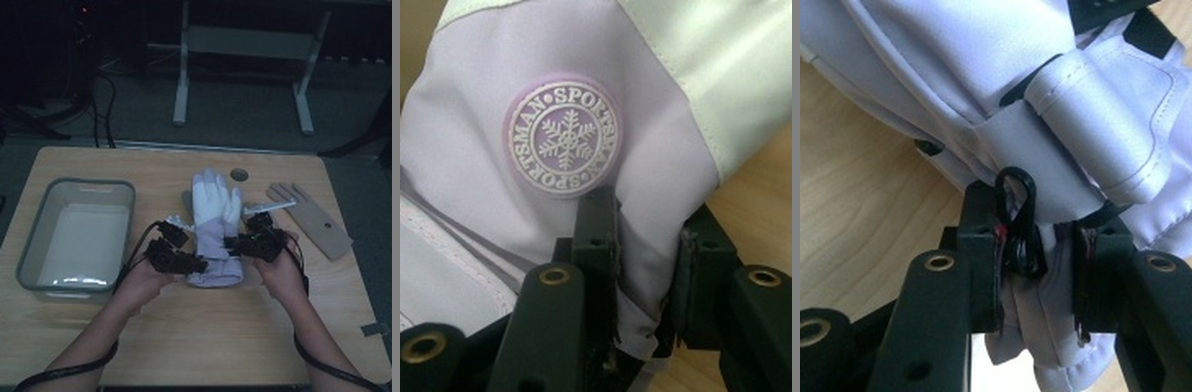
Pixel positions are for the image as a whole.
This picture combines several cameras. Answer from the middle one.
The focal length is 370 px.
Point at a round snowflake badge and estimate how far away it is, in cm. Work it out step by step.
Location: (562, 138)
Opposite edges: (518, 166), (613, 106)
Size in the image = sqrt((613 - 518)^2 + (166 - 106)^2) = 112 px
True size ≈ 2.6 cm
Distance = focal length * true size / size in the image = 370 * 2.6 / 112 = 8.6 cm
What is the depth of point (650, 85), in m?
0.082
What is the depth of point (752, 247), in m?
0.167
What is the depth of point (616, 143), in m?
0.087
